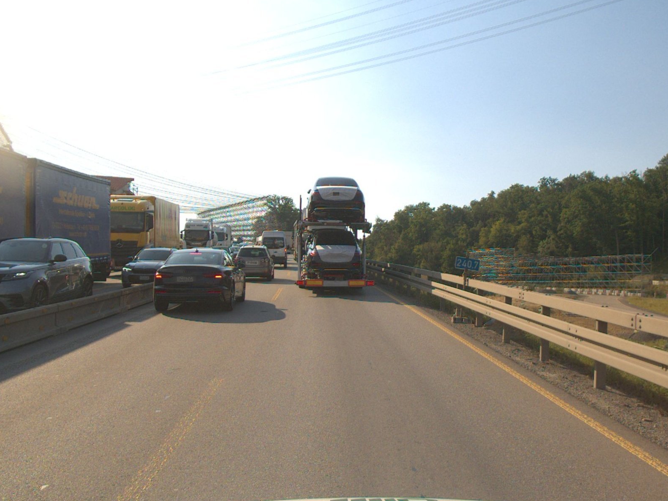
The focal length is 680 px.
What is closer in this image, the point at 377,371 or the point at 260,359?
the point at 377,371

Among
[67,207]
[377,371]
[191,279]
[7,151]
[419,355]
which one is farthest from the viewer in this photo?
[67,207]

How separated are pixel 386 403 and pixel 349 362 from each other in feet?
7.59

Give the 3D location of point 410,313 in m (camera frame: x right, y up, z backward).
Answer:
(1.82, -1.42, -16.15)

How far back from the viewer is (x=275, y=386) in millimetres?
7691

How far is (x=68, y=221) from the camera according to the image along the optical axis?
2343 centimetres

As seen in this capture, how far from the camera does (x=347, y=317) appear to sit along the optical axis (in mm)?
15086

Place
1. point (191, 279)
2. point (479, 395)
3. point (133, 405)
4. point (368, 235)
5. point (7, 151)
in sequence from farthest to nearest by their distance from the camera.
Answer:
point (368, 235)
point (7, 151)
point (191, 279)
point (479, 395)
point (133, 405)

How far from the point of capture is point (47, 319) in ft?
38.0

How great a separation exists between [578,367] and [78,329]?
884 centimetres

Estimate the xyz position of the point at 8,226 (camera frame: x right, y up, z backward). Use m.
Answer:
(-8.87, 0.62, -18.74)

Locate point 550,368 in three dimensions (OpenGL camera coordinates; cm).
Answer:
(296, -154, -926)

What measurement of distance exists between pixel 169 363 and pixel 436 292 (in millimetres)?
9647

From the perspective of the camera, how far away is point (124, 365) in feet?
29.0

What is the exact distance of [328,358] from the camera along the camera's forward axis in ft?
31.5

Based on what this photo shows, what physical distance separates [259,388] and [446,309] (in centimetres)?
1132

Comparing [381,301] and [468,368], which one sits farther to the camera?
[381,301]

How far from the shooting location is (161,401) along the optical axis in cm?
680

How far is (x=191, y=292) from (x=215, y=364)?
6.24m

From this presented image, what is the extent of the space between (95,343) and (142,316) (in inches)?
167

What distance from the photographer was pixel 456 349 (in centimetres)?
1062

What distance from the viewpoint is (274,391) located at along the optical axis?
7.34 metres

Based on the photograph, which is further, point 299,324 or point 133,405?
point 299,324
